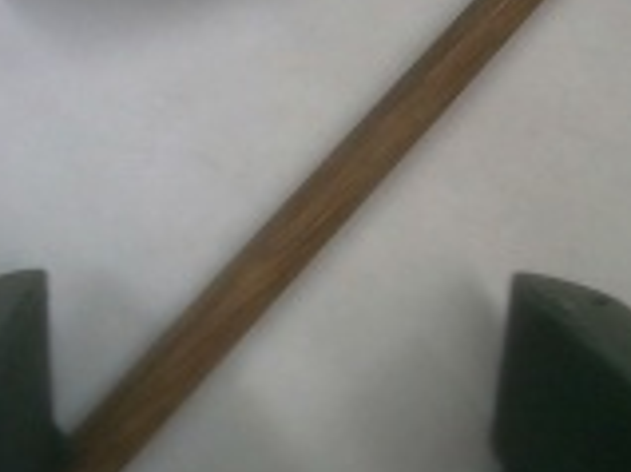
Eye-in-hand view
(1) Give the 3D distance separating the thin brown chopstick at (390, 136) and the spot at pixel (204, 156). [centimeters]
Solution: 2.4 centimeters
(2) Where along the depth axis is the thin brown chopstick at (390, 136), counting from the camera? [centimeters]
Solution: 11.3 centimeters
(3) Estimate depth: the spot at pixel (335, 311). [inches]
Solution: 4.3 inches
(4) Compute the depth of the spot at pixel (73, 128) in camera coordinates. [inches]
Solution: 4.3 inches
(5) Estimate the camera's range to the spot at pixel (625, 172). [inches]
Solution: 4.6 inches
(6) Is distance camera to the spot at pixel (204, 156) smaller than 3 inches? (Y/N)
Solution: N
